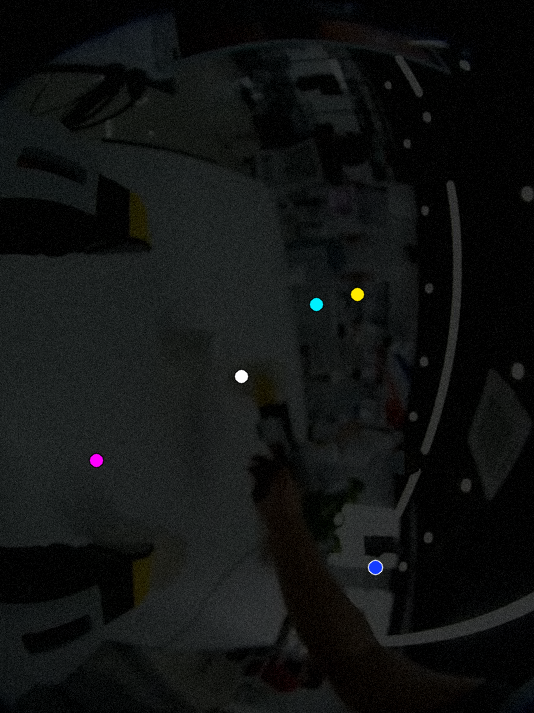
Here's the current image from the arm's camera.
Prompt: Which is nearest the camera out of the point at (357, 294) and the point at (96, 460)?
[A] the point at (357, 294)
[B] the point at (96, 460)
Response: [B]

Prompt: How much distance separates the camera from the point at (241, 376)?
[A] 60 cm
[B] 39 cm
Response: [B]

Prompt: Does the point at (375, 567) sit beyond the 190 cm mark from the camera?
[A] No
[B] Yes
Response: [B]

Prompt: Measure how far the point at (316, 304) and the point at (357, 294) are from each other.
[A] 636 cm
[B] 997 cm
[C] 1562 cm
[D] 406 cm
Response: [D]

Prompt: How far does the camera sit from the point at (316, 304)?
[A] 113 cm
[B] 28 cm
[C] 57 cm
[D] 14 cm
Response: [A]

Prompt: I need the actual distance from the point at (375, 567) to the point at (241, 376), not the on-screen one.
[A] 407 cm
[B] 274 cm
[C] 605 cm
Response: [C]

